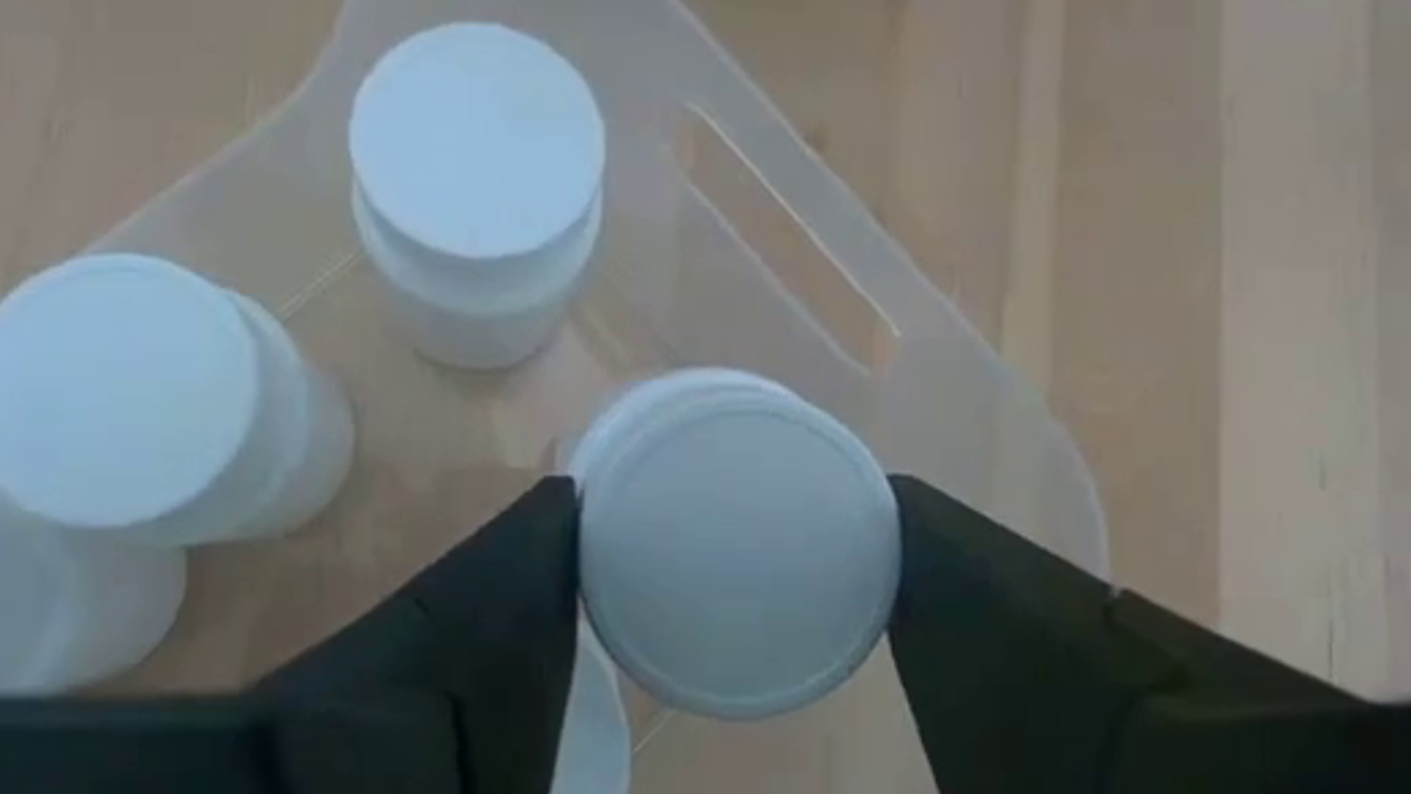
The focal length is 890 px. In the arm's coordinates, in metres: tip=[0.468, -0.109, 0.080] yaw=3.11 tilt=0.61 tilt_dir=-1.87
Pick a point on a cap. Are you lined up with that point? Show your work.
Cap: at (735, 542)
Going straight down, the gripper lands at: (716, 542)
Gap right in the image: about -0.002 m
Gap up in the image: about -0.001 m
Image right, in the arm's axes = (cos(yaw), sin(yaw)) = (cos(3.11), sin(3.11)) = (-1.000, 0.032)
Image up, in the arm's axes = (-sin(yaw), cos(yaw)) = (-0.032, -1.000)
Move = gap right * image right + gap up * image up = -0.002 * (-1.000, 0.032) + (-0.001) * (-0.032, -1.000) = (0.002, 0.001) m
Target = tip + move = (0.468, -0.109) + (0.002, 0.001) = (0.470, -0.108) m
Length of the move = sqrt(0.002^2 + 0.001^2) = 0.002 m
Lined up (within 0.02 m)? 0.002 < 0.02, so yes
